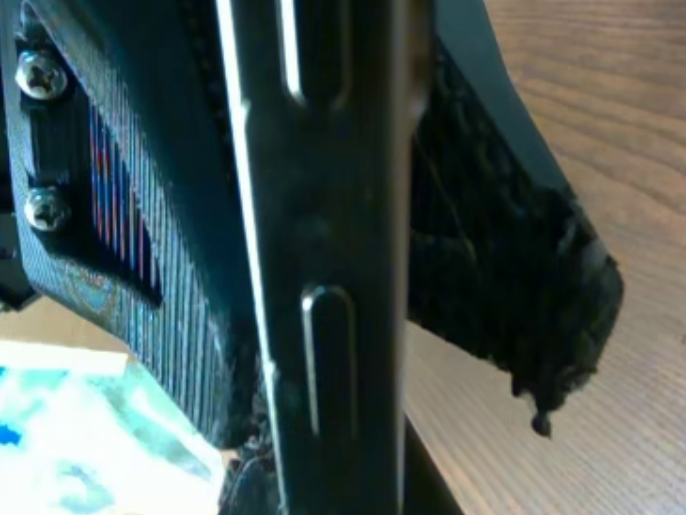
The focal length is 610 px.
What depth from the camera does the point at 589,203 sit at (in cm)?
31.0

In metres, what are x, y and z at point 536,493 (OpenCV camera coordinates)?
(0.096, 0.118, 0.312)

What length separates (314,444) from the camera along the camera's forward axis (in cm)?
6.3

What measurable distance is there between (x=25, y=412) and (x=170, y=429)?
23.6 cm

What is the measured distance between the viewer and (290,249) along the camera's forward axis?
0.06m

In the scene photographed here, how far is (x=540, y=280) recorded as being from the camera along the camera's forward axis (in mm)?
82

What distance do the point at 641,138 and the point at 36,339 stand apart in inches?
35.79

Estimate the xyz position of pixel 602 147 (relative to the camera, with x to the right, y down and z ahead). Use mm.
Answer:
(130, -55, 308)

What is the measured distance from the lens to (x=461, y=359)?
0.38 metres

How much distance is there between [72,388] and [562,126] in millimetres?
901

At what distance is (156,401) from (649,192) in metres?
0.93

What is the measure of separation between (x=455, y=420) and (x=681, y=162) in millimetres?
195

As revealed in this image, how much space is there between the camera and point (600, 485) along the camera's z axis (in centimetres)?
28.0

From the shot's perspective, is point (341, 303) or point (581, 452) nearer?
point (341, 303)

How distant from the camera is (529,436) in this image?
32.3cm

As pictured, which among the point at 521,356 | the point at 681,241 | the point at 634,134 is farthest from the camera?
the point at 634,134

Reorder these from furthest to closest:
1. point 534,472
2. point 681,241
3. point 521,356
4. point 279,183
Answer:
point 534,472 > point 681,241 > point 521,356 > point 279,183

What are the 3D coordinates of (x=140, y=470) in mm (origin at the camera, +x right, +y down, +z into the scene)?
(-358, 375, 1073)

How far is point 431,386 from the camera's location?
405mm

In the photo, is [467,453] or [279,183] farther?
[467,453]

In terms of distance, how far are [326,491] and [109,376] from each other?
102.2 cm

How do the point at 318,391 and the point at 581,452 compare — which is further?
the point at 581,452

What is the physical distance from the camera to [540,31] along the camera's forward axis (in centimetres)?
36.4
